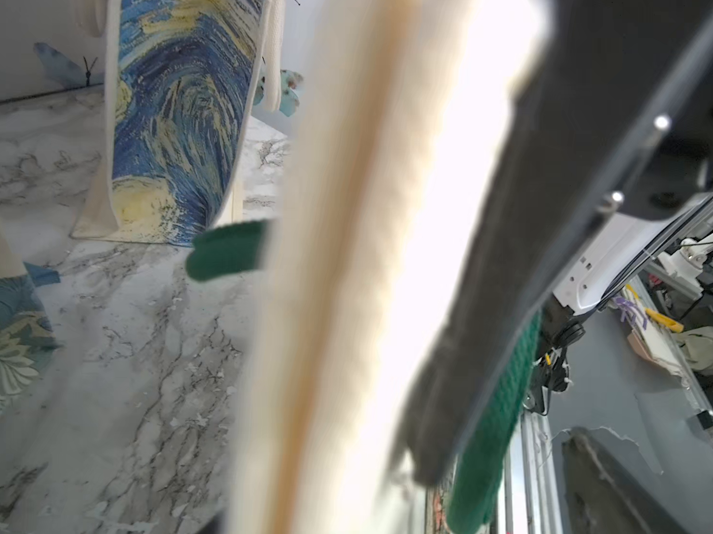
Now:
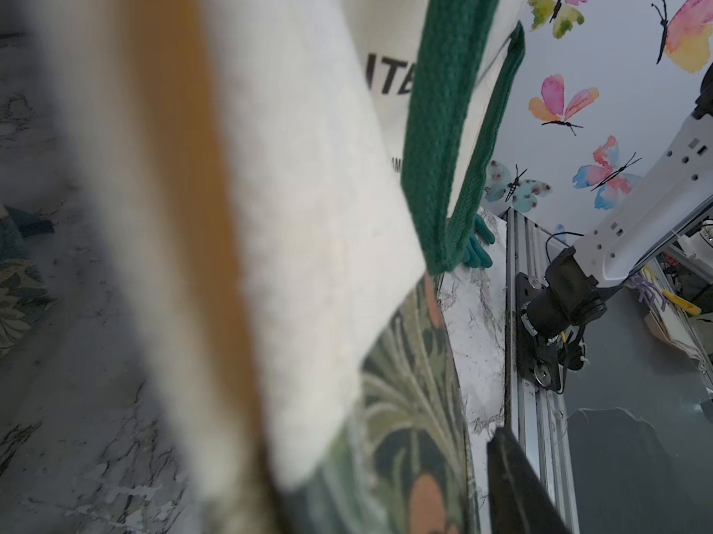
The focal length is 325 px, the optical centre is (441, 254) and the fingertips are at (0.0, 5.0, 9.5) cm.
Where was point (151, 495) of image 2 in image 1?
[149, 530]
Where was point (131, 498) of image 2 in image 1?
out of view
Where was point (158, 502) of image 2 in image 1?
out of view
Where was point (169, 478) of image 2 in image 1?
[165, 514]
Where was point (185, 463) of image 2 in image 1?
[181, 498]
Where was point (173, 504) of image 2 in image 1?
out of view
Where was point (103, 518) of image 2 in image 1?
out of view
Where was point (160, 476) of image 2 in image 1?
[157, 511]
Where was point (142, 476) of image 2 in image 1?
[140, 512]
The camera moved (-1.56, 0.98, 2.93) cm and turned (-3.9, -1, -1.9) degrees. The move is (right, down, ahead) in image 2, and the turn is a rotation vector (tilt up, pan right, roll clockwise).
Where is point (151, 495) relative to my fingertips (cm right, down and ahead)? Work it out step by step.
In image 1: (149, 530)
Lens distortion: small, but non-square pixels can throw off triangulation
Depth ≈ 22.2 cm
Right of the camera ≈ -19.9 cm
Down from the camera ≈ 15.4 cm
Offset = (right, down, depth) − fingertips = (-19.9, 15.4, 22.2) − (0.0, 5.0, 9.5) = (-19.9, 10.4, 12.7) cm
Between the fingers? no
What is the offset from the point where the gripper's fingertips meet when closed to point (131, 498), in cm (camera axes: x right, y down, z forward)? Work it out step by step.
In image 1: out of view, so can't triangulate
Depth ≈ 21.6 cm
Right of the camera ≈ -20.8 cm
Down from the camera ≈ 15.2 cm
Offset = (right, down, depth) − fingertips = (-20.8, 15.2, 21.6) − (0.0, 5.0, 9.5) = (-20.8, 10.2, 12.1) cm
Between the fingers? no
